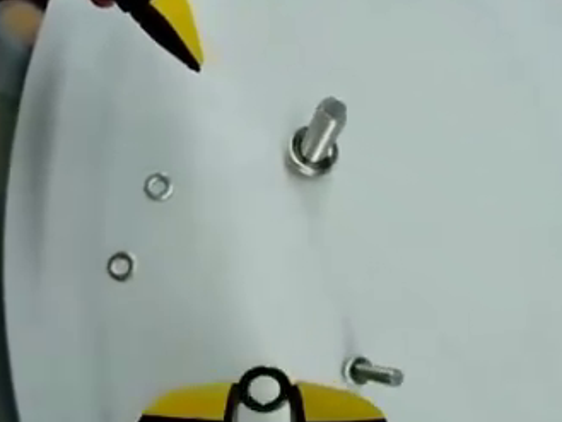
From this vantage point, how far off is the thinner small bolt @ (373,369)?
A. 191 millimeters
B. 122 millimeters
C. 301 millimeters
A
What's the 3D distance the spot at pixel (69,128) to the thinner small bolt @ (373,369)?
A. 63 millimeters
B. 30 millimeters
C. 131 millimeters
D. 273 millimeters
D
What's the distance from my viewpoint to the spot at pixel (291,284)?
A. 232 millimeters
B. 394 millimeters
A
